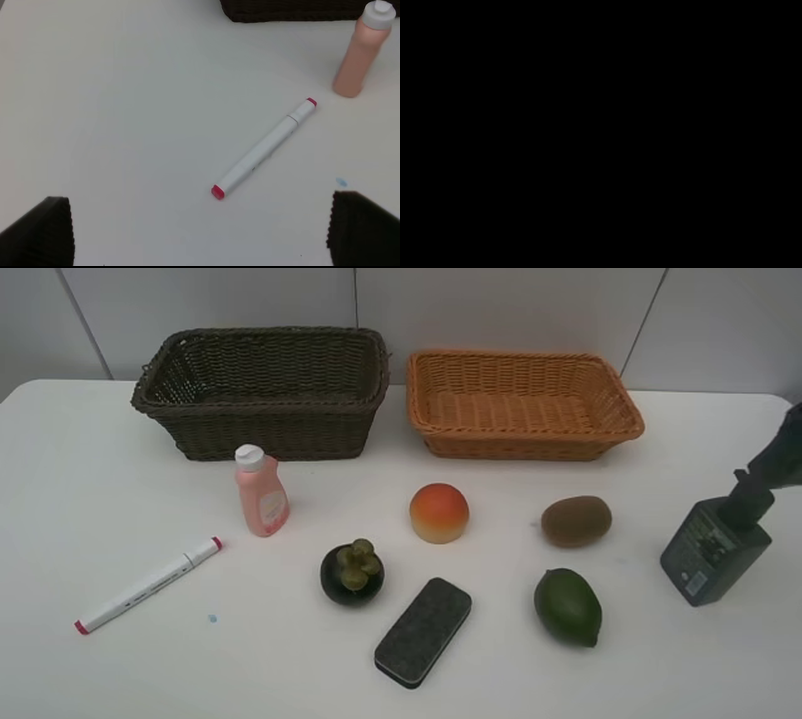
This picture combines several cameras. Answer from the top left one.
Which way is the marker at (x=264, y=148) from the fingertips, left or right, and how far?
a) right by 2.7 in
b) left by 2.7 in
a

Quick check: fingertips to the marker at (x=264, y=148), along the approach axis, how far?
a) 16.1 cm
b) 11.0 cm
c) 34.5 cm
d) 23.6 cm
d

